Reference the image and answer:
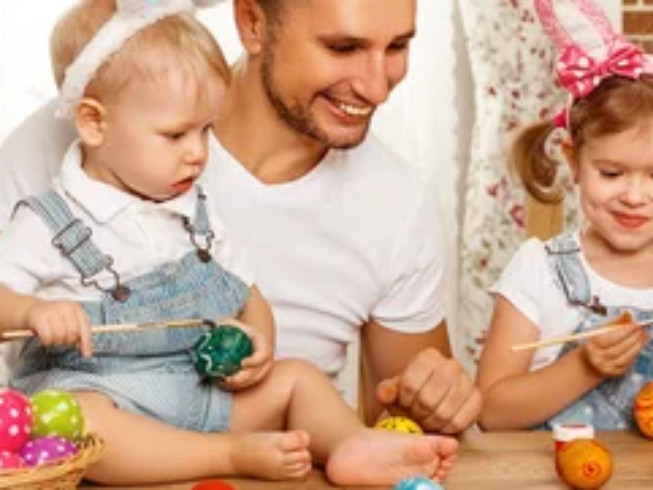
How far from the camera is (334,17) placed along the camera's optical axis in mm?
2659

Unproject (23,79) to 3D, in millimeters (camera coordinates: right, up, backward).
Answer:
(-627, 342, -4058)

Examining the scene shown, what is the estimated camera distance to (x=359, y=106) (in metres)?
2.70

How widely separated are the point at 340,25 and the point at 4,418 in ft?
3.33

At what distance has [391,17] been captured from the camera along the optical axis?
8.80 ft

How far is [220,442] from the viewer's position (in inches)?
82.3

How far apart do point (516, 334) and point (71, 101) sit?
74cm

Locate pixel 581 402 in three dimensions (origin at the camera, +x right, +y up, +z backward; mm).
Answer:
(342, -211, -2611)

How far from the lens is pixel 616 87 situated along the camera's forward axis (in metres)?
2.73

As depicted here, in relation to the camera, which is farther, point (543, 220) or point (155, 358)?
point (543, 220)

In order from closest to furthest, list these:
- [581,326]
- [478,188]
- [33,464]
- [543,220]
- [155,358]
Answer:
[33,464]
[155,358]
[581,326]
[543,220]
[478,188]

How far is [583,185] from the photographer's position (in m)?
2.78

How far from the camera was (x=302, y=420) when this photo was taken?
222 centimetres

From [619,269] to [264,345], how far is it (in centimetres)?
73

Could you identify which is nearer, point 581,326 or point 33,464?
point 33,464

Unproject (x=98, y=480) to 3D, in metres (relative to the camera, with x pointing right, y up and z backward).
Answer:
(-0.24, -0.25, -2.08)

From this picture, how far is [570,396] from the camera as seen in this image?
252 centimetres

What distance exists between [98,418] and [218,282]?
287mm

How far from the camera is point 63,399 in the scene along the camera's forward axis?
190 cm

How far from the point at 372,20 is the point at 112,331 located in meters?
0.70

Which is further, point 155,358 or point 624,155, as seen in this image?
point 624,155

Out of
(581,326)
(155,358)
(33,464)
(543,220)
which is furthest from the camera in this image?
(543,220)

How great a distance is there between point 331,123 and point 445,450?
2.44 feet
